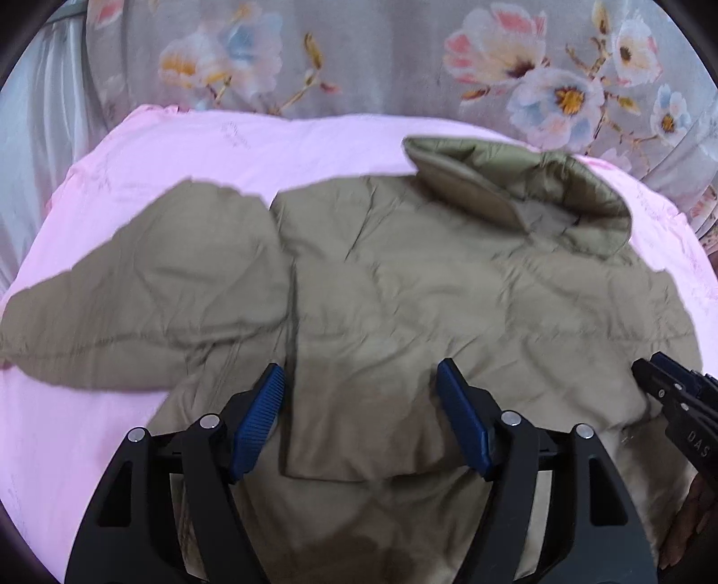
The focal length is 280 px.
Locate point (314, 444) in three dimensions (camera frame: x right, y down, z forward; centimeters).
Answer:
(-1.9, 6.5, 10.4)

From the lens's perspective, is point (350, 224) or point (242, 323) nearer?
point (242, 323)

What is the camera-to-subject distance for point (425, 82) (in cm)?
35.5

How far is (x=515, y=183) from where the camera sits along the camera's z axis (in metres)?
0.252

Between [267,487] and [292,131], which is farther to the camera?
[292,131]

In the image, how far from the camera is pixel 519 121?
15.00 inches

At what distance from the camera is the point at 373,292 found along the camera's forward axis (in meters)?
0.164

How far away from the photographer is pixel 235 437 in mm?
68

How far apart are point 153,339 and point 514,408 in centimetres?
19.8

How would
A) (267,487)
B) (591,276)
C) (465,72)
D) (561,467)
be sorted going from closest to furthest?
(561,467) < (267,487) < (591,276) < (465,72)

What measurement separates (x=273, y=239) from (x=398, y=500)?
17.8cm

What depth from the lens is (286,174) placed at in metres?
0.296

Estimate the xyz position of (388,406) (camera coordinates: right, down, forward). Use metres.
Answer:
(0.013, 0.051, 0.115)

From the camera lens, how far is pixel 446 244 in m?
0.196

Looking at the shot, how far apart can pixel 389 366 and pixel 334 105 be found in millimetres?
460

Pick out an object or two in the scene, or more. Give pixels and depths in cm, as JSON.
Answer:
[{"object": "olive quilted puffer jacket", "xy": [404, 287], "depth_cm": 16.7}, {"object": "grey flowered blanket", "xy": [359, 59], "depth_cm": 32.9}, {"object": "pink sheet", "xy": [188, 148], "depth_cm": 29.3}]

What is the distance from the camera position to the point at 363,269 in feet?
0.575

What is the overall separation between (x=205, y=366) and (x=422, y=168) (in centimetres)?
22.5
